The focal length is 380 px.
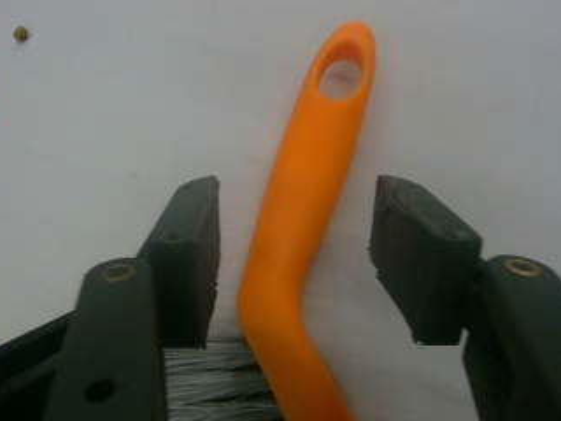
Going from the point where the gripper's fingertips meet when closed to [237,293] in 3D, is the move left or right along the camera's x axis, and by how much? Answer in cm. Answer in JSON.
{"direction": "left", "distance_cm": 1.9}

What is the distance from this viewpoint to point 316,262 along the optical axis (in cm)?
13.1

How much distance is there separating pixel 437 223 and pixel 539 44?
0.124 meters

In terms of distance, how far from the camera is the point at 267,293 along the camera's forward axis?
11.3cm

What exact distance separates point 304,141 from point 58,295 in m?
0.101

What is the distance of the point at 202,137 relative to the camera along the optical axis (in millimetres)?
147

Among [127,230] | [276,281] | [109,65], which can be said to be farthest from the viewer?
[109,65]

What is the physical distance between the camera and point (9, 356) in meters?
0.061

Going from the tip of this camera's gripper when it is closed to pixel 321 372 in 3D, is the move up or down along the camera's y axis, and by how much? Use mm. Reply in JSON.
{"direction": "down", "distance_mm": 39}

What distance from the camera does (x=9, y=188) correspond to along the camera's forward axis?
14.4 centimetres

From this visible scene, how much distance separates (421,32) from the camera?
0.156m

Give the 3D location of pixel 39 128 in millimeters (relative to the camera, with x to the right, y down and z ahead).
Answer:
(-98, -33, 151)

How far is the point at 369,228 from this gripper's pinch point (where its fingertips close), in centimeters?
3.3

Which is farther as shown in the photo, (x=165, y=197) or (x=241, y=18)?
(x=241, y=18)

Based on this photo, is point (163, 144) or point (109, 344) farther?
point (163, 144)

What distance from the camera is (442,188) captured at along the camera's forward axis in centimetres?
13.7

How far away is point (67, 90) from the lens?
6.15 inches

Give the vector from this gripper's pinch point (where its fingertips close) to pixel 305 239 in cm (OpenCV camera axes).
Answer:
(0.2, 0.3, 0.8)

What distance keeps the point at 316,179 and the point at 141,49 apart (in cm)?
9.9

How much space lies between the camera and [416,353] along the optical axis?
0.121m

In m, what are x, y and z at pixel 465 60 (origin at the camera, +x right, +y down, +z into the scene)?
(0.073, -0.059, 0.151)

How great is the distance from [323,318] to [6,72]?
0.167m

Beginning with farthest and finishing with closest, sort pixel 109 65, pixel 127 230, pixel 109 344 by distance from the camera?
pixel 109 65, pixel 127 230, pixel 109 344

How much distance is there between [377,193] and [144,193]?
87mm

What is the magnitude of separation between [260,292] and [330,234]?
35 mm

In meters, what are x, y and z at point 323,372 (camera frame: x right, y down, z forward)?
(0.012, 0.046, 0.108)

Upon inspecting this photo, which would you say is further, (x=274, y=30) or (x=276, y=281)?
(x=274, y=30)
